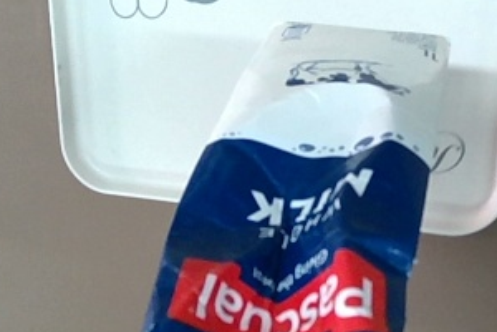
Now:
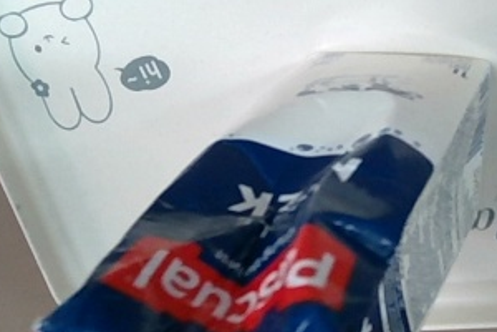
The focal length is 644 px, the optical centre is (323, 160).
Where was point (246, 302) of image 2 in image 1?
moved
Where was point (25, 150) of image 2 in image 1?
[78, 25]
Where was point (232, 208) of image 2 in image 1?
moved
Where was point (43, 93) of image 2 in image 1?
out of view
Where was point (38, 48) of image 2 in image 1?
out of view
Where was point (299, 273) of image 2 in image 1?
moved
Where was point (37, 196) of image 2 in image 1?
[74, 64]
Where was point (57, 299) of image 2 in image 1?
[62, 151]
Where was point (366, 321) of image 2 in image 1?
moved
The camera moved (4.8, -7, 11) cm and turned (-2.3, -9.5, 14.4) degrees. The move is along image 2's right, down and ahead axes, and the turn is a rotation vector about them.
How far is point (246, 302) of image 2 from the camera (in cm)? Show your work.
Match in image 1: it moved, so can't triangulate
Depth by eye ≈ 11.4 cm
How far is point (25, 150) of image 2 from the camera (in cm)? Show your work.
Match in image 1: (78, 25)
Lens distortion: small
Corrected for the turn = (78, 25) rotated by (2.3, 9.5, -14.4) degrees = (164, 55)
Shift in x = 164 - 25 = 139 px
Pixels from centre = 164 - 323 = -159 px
Depth = (focal length * move right - pixels from centre * move ahead) / shift = (644 * 4.8 - (-159) * 11) / 139 = (3091.2 - (-1749)) / 139 = 4840.2 / 139 = 34.8 cm
